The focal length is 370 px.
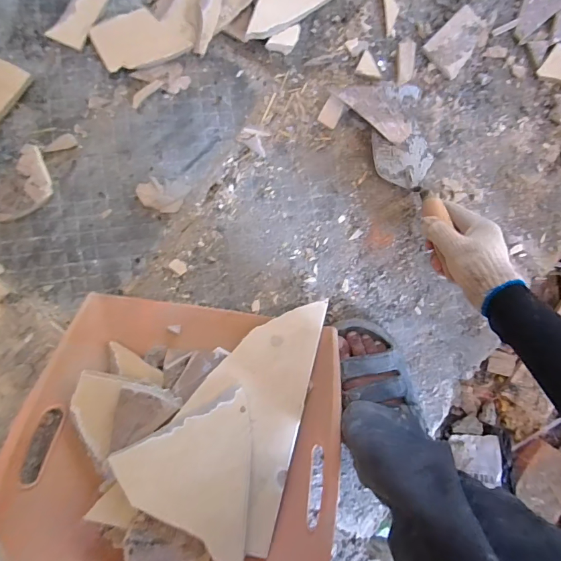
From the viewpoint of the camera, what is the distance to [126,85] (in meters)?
0.57

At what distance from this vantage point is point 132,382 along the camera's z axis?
0.52 m

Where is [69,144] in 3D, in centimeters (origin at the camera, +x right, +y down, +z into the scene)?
(-31.7, -20.7, 56.8)

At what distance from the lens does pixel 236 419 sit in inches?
20.14

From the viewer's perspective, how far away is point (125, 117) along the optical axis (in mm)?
569

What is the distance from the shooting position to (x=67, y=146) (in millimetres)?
568

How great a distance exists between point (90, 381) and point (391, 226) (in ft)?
1.58

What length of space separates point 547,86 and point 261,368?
0.64 m

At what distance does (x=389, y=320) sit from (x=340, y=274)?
104 millimetres

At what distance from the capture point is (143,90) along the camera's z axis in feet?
1.84

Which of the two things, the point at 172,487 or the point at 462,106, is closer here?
the point at 172,487

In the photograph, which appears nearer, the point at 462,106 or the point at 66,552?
the point at 66,552

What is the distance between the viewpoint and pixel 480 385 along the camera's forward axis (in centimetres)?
66.1

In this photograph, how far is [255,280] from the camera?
1.891 ft

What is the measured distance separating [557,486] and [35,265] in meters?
0.92

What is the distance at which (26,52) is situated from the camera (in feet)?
1.86

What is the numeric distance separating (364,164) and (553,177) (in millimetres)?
314

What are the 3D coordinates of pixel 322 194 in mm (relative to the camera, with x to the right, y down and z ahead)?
(67, -137, 577)

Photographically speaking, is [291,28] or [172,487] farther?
[291,28]

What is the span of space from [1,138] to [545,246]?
2.793ft

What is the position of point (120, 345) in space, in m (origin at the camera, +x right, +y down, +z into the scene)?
(-0.223, 0.090, 0.549)
